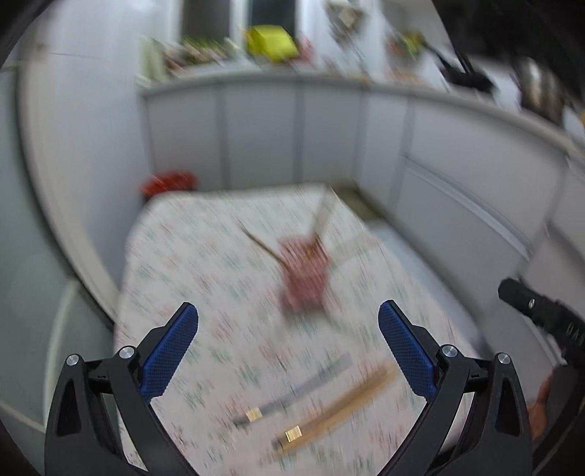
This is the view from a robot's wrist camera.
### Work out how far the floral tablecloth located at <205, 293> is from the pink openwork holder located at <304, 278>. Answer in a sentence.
The segment joining the floral tablecloth located at <205, 293> and the pink openwork holder located at <304, 278> has a length of 8.0 in.

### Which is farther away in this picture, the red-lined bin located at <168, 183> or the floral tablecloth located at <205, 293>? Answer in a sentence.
Between the red-lined bin located at <168, 183> and the floral tablecloth located at <205, 293>, the object deeper in the scene is the red-lined bin.

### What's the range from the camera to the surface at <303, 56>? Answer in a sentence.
The camera sees the surface at <303, 56> at a depth of 49.2 in.

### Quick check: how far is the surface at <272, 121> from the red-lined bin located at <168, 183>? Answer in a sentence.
The vector from the surface at <272, 121> to the red-lined bin located at <168, 183> has a length of 23.6 in.

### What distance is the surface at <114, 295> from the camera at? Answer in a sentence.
From the viewpoint of this photo, the surface at <114, 295> is 13.5 in away.

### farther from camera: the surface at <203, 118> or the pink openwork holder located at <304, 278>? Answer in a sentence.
Between the surface at <203, 118> and the pink openwork holder located at <304, 278>, the one lying at greater depth is the surface at <203, 118>.

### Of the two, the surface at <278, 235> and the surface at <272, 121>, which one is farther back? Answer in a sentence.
Of the pair the surface at <278, 235> and the surface at <272, 121>, the one farther out is the surface at <272, 121>.

